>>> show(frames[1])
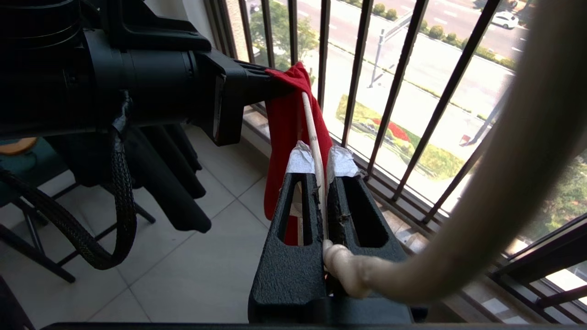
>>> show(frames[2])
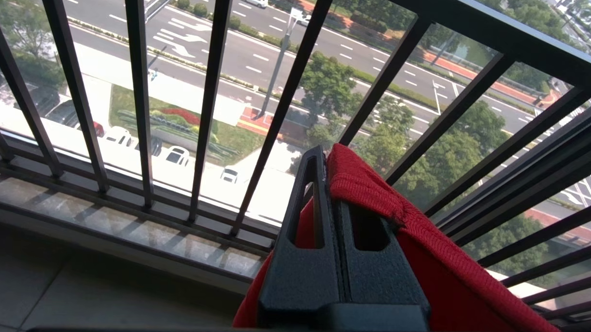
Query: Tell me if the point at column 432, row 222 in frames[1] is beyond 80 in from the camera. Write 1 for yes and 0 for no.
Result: 0
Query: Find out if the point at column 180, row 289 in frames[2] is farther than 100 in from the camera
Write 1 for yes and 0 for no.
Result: 0
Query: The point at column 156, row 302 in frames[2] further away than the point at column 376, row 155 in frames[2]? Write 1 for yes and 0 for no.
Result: 1
